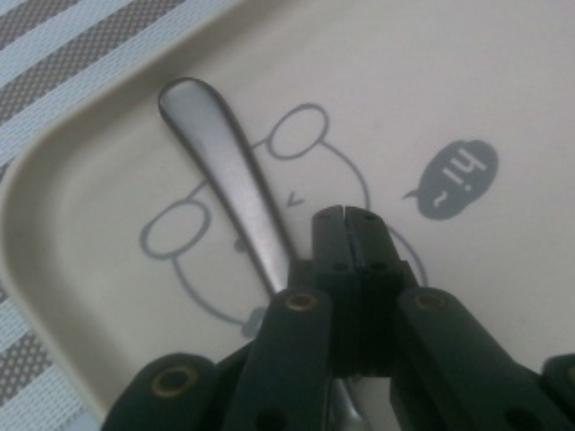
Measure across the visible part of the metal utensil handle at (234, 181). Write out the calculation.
Real size ≈ 1.4 cm
Endpoints: (216, 193), (258, 167)
Size in pixels = √((258 − 216)² + (193 − 167)²) = 49 px
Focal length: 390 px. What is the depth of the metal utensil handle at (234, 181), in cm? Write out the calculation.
Depth = focal length × real size ÷ size in pixels = 390 × 1.4 ÷ 49 = 11.1 cm
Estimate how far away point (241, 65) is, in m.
0.125
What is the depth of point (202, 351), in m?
0.106
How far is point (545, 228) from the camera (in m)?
0.119
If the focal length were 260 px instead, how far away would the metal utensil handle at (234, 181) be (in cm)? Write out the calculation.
Depth = focal length × real size ÷ size in pixels = 260 × 1.4 ÷ 49 = 7.4 cm
